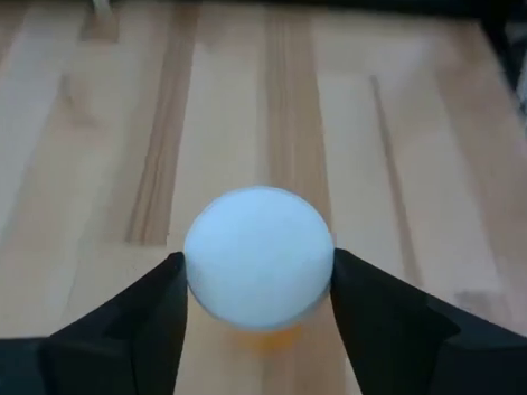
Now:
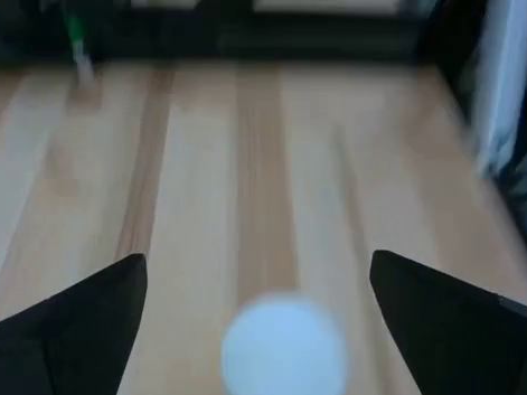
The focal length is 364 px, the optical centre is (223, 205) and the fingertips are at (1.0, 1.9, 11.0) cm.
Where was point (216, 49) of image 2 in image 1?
out of view
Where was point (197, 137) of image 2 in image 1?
[224, 76]
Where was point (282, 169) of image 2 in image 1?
[315, 115]
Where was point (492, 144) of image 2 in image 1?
out of view
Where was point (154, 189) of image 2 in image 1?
[179, 128]
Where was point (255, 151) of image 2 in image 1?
[286, 95]
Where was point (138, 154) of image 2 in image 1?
[160, 91]
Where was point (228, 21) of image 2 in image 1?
out of view
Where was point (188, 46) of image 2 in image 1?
out of view
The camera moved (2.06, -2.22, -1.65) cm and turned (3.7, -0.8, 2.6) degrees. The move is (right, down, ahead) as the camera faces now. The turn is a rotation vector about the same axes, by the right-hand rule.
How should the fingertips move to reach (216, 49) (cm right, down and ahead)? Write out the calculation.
Match in image 1: out of view, so can't triangulate
Depth ≈ 32.1 cm
Right of the camera = (x − centre x) × depth / focal length = (216 − 223) × 32.1 / 364 = -0.6 cm
Down from the camera = (y − centre y) × depth / focal length = (49 − 205) × 32.1 / 364 = -13.8 cm
Offset = (right, down, depth) − fingertips = (-0.6, -13.8, 32.1) − (1.0, 1.9, 11.0) = (-1.6, -15.7, 21.1) cm
Between the fingers? no
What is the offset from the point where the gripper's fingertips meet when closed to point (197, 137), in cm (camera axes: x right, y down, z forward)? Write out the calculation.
Match in image 1: (224, 76)
Lens distortion: small
Corrected for the turn = (224, 76) rotated by (-3.7, 0.8, -2.6) degrees = (224, 102)
Shift in y = 102 − 137 = -35 px
Pixels from centre = 102 − 205 = -103 px
Depth = (focal length × move down − pixels from centre × move ahead) / shift = (364 × (-2.22) − (-103) × (-1.65)) / (-35) = (-808.08 − 169.95) / (-35) = -978.03 / (-35) = 27.9 cm
Right of the camera = (x − centre x) × depth / focal length = (197 − 223) × 27.9 / 364 = -2.0 cm
Down from the camera = (y − centre y) × depth / focal length = (137 − 205) × 27.9 / 364 = -5.2 cm
Offset = (right, down, depth) − fingertips = (-2.0, -5.2, 27.9) − (1.0, 1.9, 11.0) = (-3.0, -7.1, 16.9) cm
Between the fingers? no
